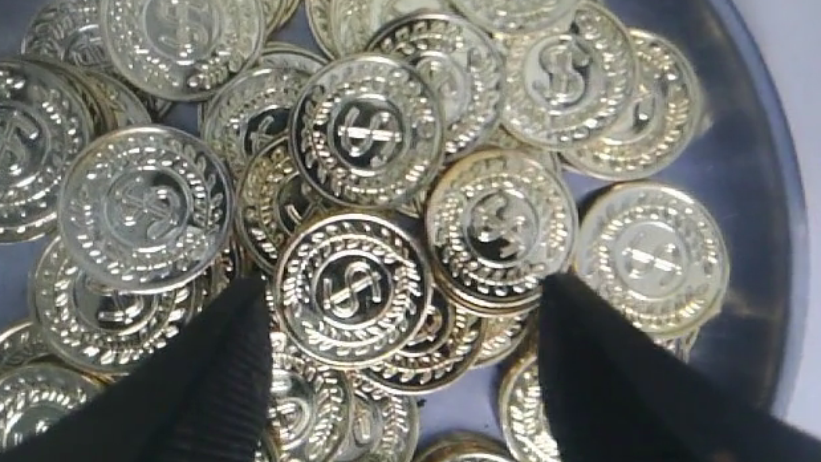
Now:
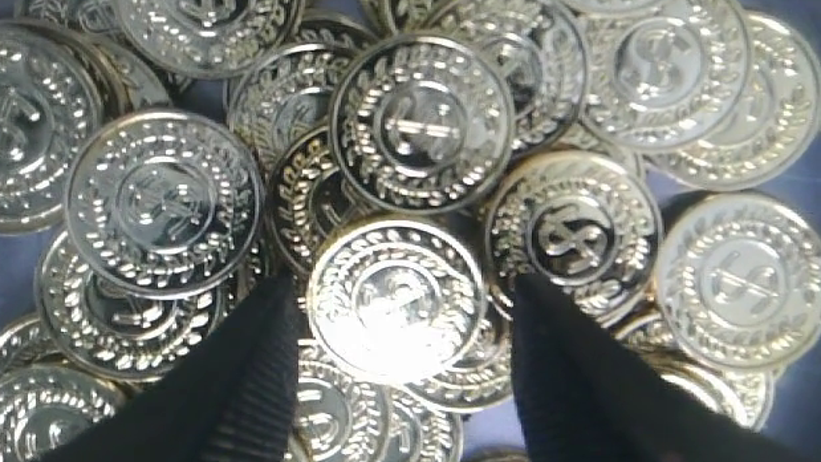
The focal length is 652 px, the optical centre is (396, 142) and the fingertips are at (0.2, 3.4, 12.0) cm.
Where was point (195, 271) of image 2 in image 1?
[173, 267]
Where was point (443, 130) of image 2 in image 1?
[387, 135]
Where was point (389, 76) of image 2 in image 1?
[338, 90]
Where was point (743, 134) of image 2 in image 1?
[637, 131]
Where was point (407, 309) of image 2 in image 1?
[362, 295]
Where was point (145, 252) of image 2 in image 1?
[128, 251]
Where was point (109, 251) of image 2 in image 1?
[97, 251]
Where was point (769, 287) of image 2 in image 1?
[673, 261]
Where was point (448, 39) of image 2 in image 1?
[387, 58]
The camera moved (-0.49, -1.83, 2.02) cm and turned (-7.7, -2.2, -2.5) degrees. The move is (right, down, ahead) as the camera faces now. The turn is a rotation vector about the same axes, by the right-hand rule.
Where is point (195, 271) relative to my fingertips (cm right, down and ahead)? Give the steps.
Match in image 1: (173, 267)
Lens distortion: small
With the camera's turn undone = (173, 267) rotated by (7.7, 2.2, 2.5) degrees = (201, 168)
Parallax in y = 168 − 271 = -103 px
Pixels from centre = 168 − 142 = 26 px
Depth = (focal length × move down − pixels from centre × move ahead) ÷ parallax = (652 × (-1.83) − 26 × 2.02) ÷ (-103) = (-1193.16 − 52.52) ÷ (-103) = -1245.68 ÷ (-103) = 12.1 cm
Right of the camera = (x − centre x) × depth ÷ focal length = (195 − 396) × 12.1 ÷ 652 = -3.7 cm
Down from the camera = (y − centre y) × depth ÷ focal length = (271 − 142) × 12.1 ÷ 652 = 2.4 cm
From the fingertips = (right, down, depth) − fingertips = (-3.7, 2.4, 12.1) − (0.2, 3.4, 12.0) = (-3.9, -1.0, 0.1) cm
Would the fingertips close on that exact spot? maybe
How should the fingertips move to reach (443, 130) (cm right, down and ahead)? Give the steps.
Match in image 1: (387, 135)
Lens distortion: small
With the camera's turn undone = (387, 135) rotated by (7.7, 2.2, 2.5) degrees = (414, 47)
Parallax in y = 47 − 130 = -83 px
Pixels from centre = 47 − 142 = -95 px
Depth = (focal length × move down − pixels from centre × move ahead) ÷ parallax = (652 × (-1.83) − (-95) × 2.02) ÷ (-83) = (-1193.16 − (-191.9)) ÷ (-83) = -1001.26 ÷ (-83) = 12.1 cm
Right of the camera = (x − centre x) × depth ÷ focal length = (443 − 396) × 12.1 ÷ 652 = 0.9 cm
Down from the camera = (y − centre y) × depth ÷ focal length = (130 − 142) × 12.1 ÷ 652 = -0.2 cm
From the fingertips = (right, down, depth) − fingertips = (0.9, -0.2, 12.1) − (0.2, 3.4, 12.0) = (0.7, -3.6, 0.1) cm
Would the fingertips close on that exact spot? no
